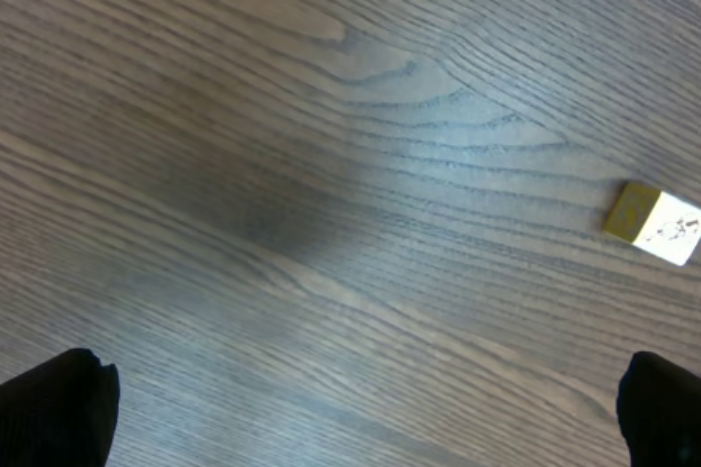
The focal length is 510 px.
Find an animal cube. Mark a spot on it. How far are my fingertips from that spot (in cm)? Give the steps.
Where the fingertips would meet: pixel (345, 380), depth ~ 9.5 cm
Animal cube: pixel (654, 221), depth ~ 25.0 cm
Ahead = object depth - fingertip depth = 25.0 - 9.5 = 15.5 cm
Right of the fingertips ~ 15.2 cm
Down from the fingertips ~ -2.4 cm
Straight-line distance = sqrt(ahead**2 + right**2 + down**2) = sqrt(15.5**2 + 15.2**2 + (-2.4)**2) = 21.8 cm
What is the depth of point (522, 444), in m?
0.305
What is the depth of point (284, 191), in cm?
26.8
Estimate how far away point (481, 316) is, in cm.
28.8
